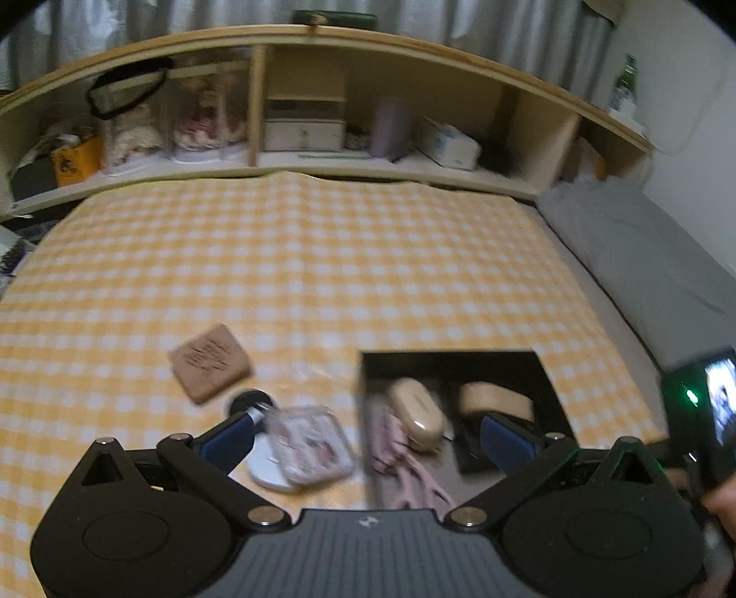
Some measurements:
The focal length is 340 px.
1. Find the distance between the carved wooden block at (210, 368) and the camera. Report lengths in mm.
321 millimetres
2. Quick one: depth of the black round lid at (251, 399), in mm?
311 millimetres
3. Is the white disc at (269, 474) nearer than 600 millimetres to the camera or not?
yes
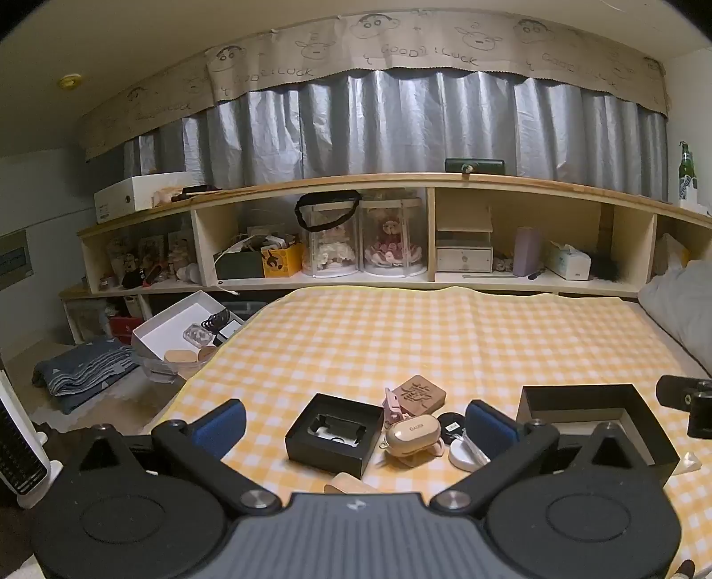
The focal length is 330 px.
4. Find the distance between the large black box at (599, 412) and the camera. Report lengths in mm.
384 millimetres
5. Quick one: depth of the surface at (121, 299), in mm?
1123 millimetres
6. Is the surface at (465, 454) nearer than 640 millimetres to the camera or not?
yes
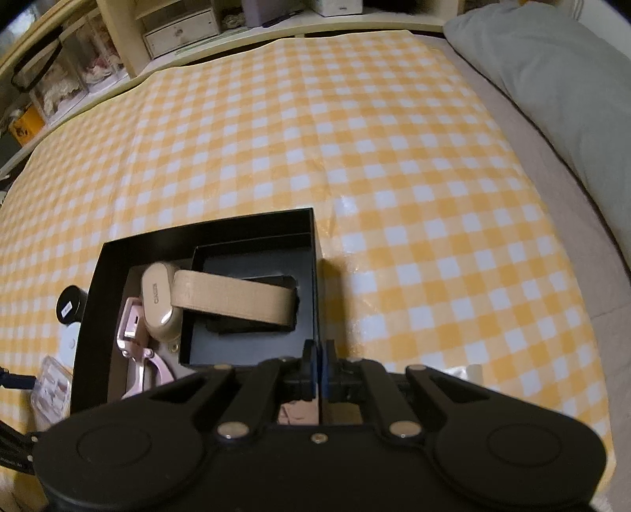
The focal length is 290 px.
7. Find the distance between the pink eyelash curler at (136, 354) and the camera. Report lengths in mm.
197 millimetres
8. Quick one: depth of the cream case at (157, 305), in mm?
204 millimetres
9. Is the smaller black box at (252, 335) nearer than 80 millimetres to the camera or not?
no
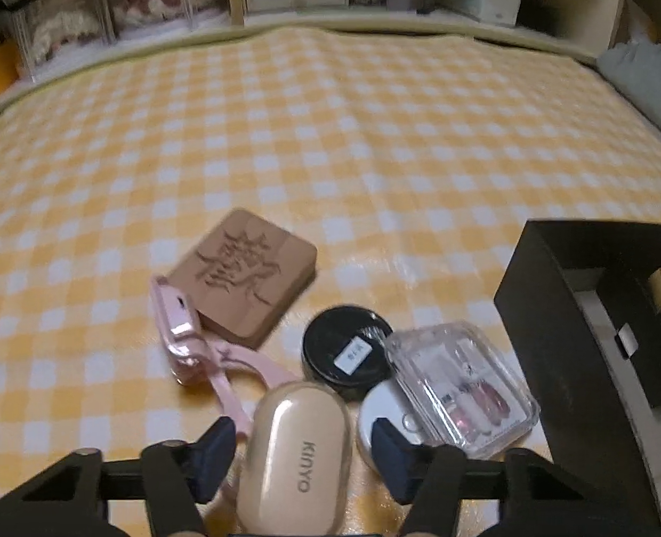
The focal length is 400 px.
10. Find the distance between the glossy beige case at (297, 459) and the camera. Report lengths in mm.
127 millimetres
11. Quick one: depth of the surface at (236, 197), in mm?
278 millimetres
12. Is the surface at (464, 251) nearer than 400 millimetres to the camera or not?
yes
